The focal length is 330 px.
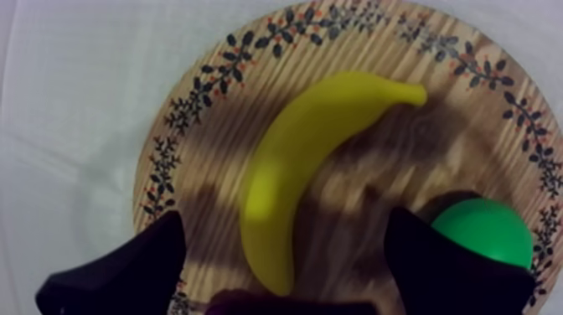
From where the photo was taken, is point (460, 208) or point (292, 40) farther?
point (292, 40)

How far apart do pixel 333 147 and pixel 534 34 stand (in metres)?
0.17

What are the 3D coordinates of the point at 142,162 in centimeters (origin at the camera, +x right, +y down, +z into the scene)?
(-9.6, 0.1, 21.0)

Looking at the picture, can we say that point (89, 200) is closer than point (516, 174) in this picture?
No

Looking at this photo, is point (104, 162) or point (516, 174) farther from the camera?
point (104, 162)

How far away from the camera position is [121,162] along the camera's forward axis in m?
0.23

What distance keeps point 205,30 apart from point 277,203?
0.12 meters

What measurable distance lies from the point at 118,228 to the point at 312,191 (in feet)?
0.53

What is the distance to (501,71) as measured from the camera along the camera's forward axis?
0.535 feet

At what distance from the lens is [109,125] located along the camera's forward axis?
22.5cm

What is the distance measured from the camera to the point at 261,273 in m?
0.19

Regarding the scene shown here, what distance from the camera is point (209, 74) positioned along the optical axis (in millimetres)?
195

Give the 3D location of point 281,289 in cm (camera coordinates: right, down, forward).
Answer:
(0.1, 8.5, 20.0)

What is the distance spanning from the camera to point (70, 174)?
9.42 inches

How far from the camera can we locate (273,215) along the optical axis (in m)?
0.18

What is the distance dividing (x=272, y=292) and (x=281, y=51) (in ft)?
0.54

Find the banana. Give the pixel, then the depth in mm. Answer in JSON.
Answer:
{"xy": [311, 159], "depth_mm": 176}

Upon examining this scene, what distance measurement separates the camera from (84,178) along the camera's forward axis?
23.7 cm

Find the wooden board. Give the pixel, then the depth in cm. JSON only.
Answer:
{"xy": [209, 74], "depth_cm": 19.5}
